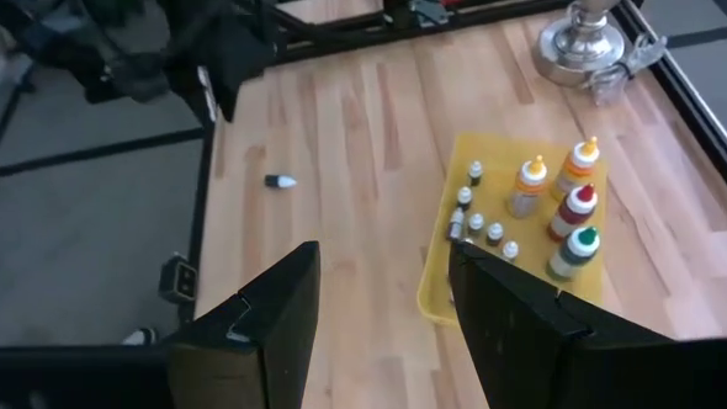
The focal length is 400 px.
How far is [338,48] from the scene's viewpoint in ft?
2.449

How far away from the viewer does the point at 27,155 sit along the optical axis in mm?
1979

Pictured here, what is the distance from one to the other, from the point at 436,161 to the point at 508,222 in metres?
0.138

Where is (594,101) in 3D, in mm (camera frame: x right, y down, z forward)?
(354, -158, 612)

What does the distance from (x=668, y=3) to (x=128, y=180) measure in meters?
2.608

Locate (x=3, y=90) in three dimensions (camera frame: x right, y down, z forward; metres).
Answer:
(-2.156, -0.681, 2.299)

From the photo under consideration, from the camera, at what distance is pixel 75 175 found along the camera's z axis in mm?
1861

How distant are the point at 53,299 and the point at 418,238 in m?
1.686

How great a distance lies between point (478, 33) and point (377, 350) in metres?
0.575

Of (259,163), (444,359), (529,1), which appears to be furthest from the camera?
(529,1)

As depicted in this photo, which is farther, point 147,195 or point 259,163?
point 147,195

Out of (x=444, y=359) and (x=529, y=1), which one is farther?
(x=529, y=1)

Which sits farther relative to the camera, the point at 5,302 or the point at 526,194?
the point at 5,302

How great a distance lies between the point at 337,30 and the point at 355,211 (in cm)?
39.2

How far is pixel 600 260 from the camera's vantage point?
0.500 metres

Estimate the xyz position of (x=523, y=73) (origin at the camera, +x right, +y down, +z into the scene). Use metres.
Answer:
(0.266, -0.219, 0.663)

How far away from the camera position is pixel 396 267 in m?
0.539

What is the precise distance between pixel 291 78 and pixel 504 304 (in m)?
0.727

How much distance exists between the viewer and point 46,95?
86.60 inches

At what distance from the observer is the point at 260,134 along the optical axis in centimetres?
68.7

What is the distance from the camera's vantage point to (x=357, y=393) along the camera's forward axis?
47.3 centimetres

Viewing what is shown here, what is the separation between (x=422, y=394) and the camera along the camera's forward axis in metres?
0.463

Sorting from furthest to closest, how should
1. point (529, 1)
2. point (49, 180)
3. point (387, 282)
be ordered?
point (49, 180) → point (529, 1) → point (387, 282)
